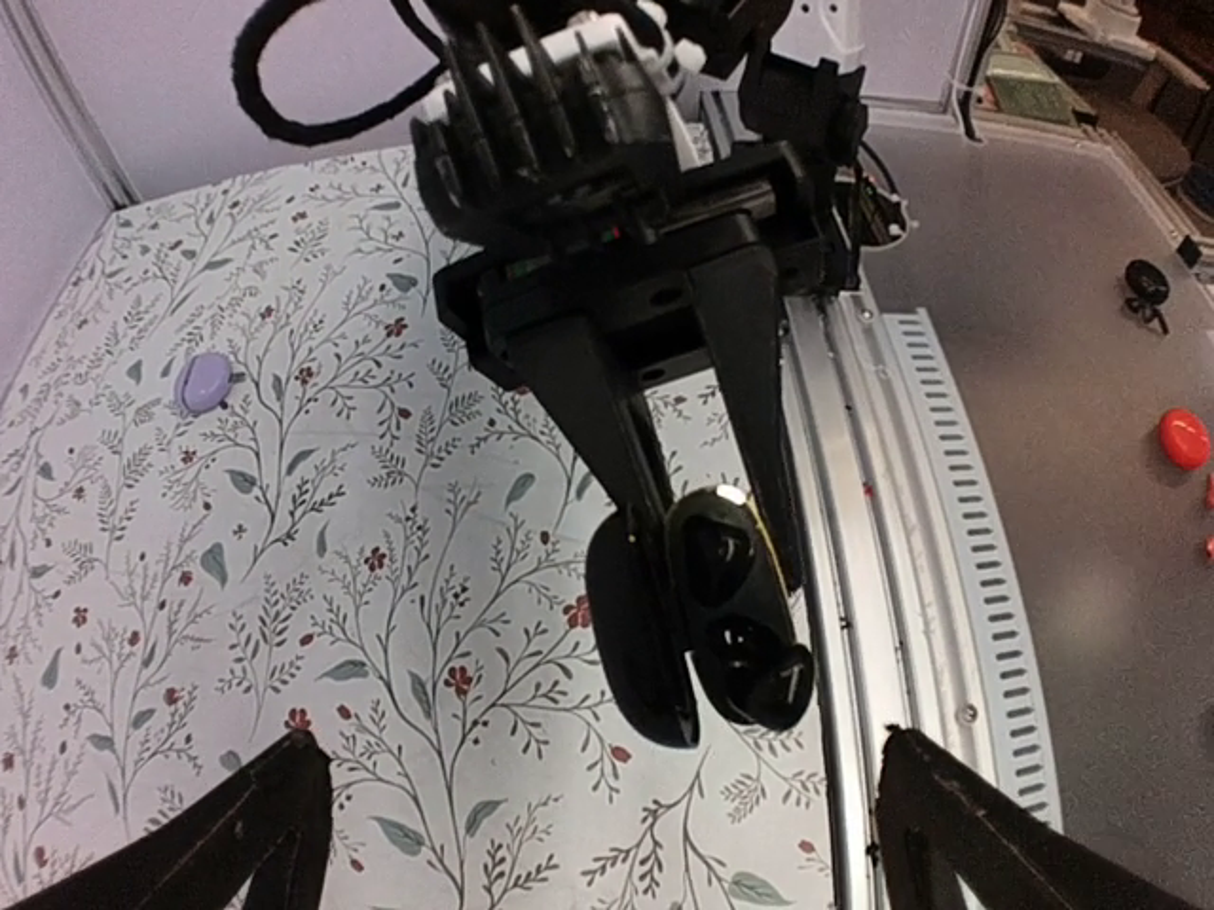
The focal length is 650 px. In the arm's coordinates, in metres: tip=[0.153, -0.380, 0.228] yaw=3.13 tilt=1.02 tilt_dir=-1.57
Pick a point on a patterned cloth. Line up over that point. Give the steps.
Patterned cloth: pixel (338, 558)
Going straight down, the gripper lands at: (620, 803)
Gap right in the picture ≈ -0.164 m
Gap up in the picture ≈ 0.131 m
Picture right, in the arm's axes = (cos(yaw), sin(yaw)) = (cos(3.13), sin(3.13)) = (-1.000, 0.012)
Picture up, in the arm's axes = (-sin(yaw), cos(yaw)) = (-0.012, -1.000)
Move = gap right * picture right + gap up * picture up = -0.164 * (-1.000, 0.012) + 0.131 * (-0.012, -1.000) = (0.162, -0.133) m
Target = tip + move = (0.153, -0.380) + (0.162, -0.133) = (0.315, -0.513) m
Distance to move = sqrt(0.162^2 + (-0.133)^2) = 0.210 m
Lined up to begin with (within 0.02 m)? 0.210 >= 0.02, so no
